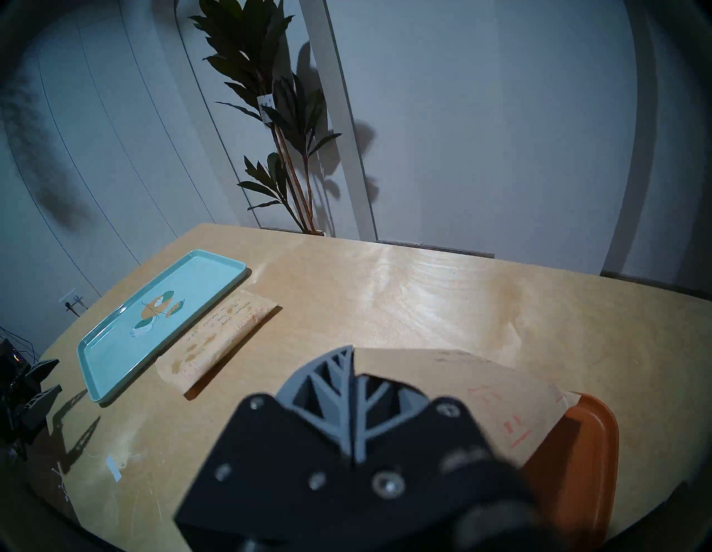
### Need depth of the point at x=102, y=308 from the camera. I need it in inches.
22.4 in.

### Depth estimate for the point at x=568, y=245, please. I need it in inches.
44.8 in.

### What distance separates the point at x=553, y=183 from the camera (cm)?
102.3 cm.

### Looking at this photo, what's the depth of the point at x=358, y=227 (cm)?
172.7 cm.

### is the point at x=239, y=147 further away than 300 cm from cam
Nope.

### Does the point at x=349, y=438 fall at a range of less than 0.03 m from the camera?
Nope.

